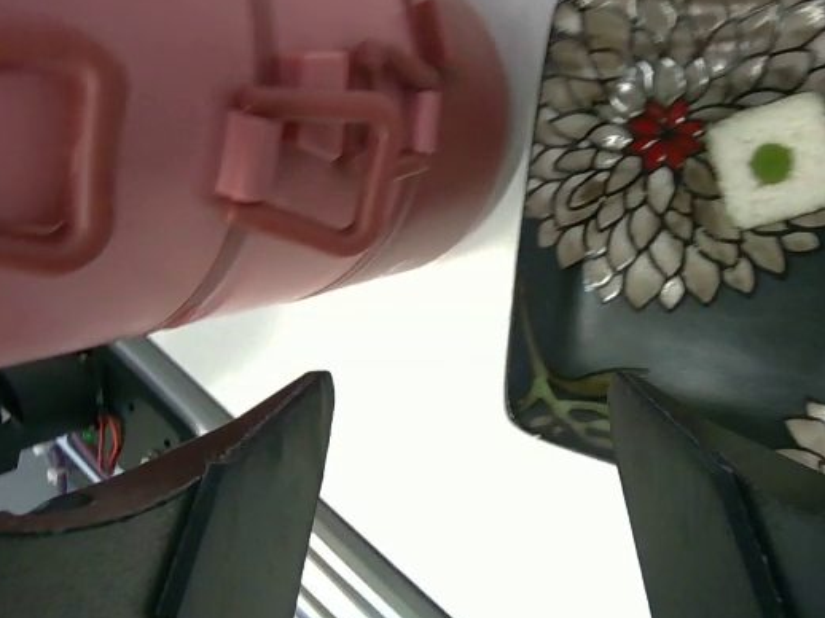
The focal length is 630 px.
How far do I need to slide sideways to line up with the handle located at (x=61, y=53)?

6.0 cm left

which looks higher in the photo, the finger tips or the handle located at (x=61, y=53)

the handle located at (x=61, y=53)

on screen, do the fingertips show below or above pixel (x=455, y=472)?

above

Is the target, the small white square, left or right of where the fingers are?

right

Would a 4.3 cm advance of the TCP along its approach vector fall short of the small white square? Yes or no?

yes

